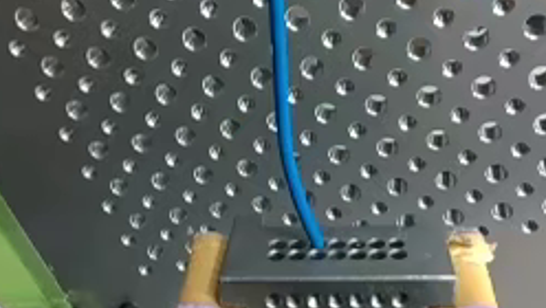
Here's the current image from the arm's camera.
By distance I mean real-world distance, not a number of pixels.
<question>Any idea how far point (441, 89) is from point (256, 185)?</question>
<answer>about 0.089 metres</answer>
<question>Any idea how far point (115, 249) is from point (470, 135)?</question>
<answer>about 0.174 metres</answer>
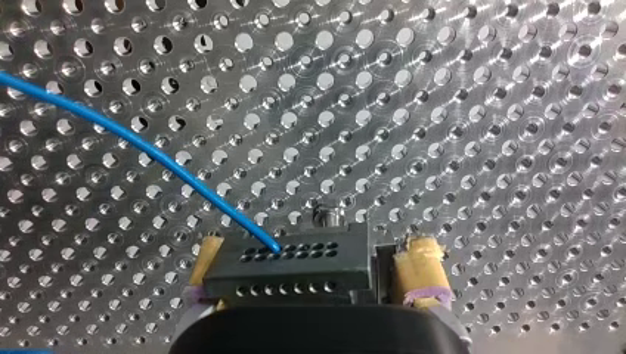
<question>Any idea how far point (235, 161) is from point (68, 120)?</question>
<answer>about 0.103 metres</answer>
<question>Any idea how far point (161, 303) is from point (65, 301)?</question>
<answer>about 0.070 metres</answer>
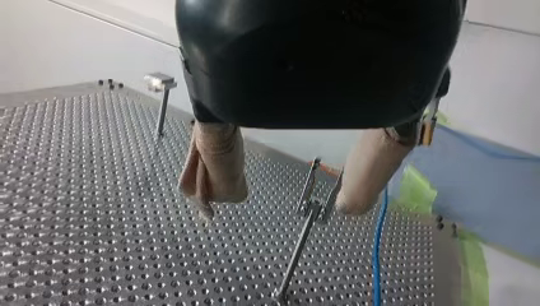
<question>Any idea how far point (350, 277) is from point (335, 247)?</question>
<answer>about 0.057 metres</answer>
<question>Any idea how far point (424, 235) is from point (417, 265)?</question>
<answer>about 0.104 metres</answer>
